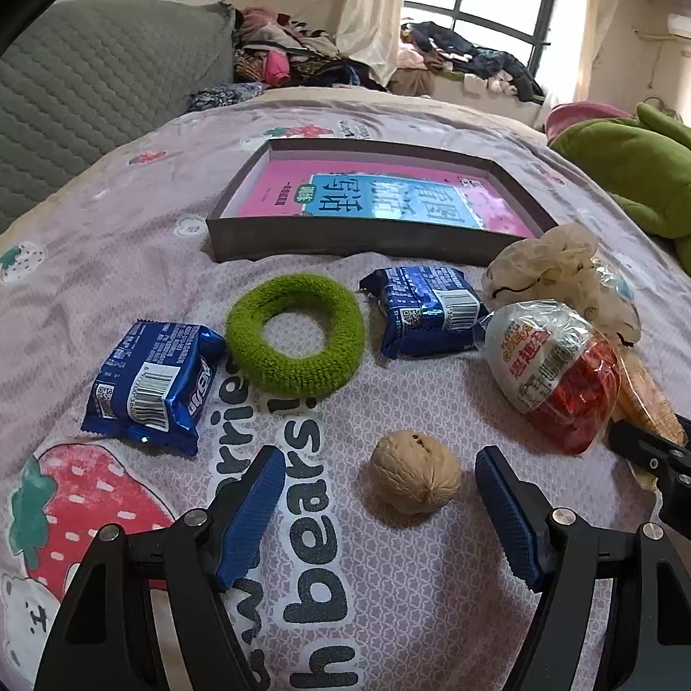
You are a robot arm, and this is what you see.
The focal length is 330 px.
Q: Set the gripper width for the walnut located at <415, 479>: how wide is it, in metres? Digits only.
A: 0.032
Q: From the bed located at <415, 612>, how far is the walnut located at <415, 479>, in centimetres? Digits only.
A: 4.9
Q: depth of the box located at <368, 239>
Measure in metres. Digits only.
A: 0.224
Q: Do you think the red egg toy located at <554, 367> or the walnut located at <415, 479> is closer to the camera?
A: walnut
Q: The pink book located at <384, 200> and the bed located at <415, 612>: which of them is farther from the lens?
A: pink book
